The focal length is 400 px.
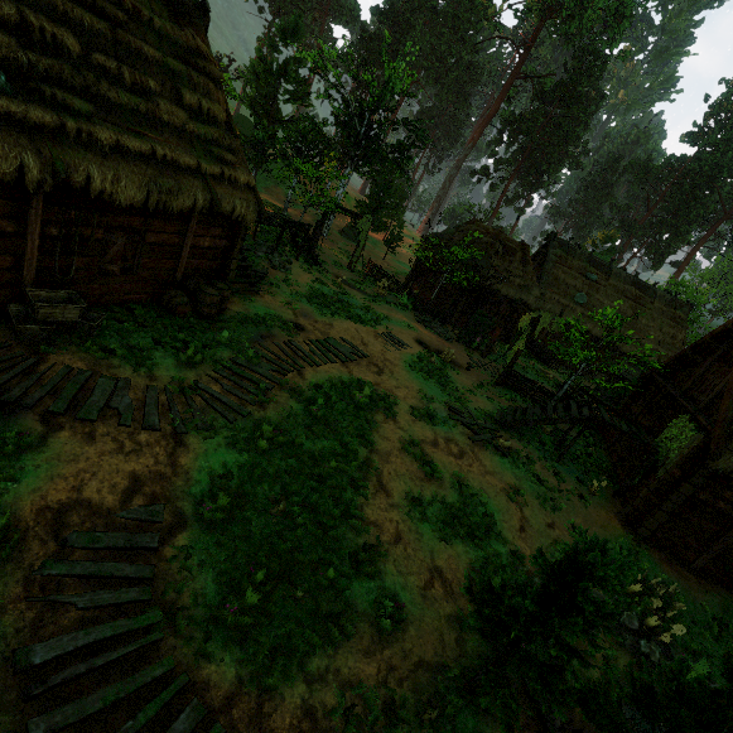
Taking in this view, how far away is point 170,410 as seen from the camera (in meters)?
8.30

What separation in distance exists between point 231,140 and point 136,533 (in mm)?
11312

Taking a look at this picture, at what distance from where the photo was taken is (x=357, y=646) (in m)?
6.46

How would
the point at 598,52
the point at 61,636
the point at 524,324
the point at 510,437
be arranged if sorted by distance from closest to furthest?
the point at 61,636
the point at 510,437
the point at 524,324
the point at 598,52

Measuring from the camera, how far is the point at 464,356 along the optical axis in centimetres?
2166

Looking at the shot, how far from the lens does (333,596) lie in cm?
696

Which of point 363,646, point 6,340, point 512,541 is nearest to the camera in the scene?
point 363,646

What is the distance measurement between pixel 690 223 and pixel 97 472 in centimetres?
7192

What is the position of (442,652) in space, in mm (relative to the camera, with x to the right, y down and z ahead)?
(1321, 5032, 7058)

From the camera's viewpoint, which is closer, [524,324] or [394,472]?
[394,472]

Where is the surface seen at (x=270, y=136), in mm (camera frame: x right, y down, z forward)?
(-8277, -19702, 34751)

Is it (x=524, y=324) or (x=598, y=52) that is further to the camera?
(x=598, y=52)

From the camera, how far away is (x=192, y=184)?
10578 mm

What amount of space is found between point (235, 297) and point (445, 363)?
9.67 m

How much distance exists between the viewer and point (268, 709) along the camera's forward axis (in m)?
5.23

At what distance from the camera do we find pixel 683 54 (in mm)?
75352

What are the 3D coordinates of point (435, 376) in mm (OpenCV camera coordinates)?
(2801, 423, 16466)

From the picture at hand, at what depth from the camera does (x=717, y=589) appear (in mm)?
11959

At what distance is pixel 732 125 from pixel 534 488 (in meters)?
68.8

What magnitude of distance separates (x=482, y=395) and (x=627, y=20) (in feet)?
188

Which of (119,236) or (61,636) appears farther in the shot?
(119,236)

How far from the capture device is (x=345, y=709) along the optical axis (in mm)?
5630

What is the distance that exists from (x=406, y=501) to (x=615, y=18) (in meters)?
63.4
